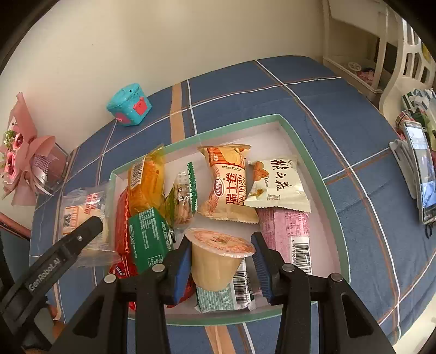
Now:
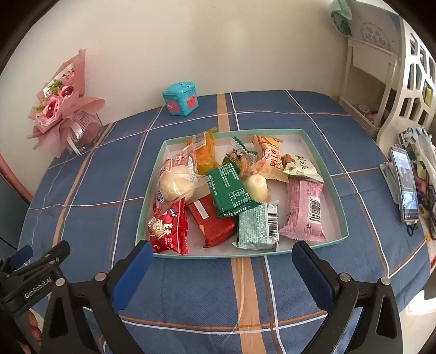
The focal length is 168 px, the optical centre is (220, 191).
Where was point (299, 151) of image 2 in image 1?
[279, 147]
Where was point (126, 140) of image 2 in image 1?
[86, 171]
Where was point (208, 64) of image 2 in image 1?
[152, 55]
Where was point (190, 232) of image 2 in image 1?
hidden
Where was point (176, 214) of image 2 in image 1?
hidden
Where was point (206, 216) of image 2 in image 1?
hidden
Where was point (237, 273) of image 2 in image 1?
[211, 330]
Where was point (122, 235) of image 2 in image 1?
hidden
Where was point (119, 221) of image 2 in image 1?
[95, 273]
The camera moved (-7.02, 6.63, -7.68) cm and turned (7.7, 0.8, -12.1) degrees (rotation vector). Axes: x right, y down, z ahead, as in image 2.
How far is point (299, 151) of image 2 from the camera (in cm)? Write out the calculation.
Match in image 1: (279, 147)
Lens distortion: too large to triangulate
Depth: about 30.4 cm
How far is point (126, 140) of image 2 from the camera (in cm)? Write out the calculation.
Match in image 1: (86, 171)
Lens distortion: too large to triangulate
Depth: about 41.4 cm
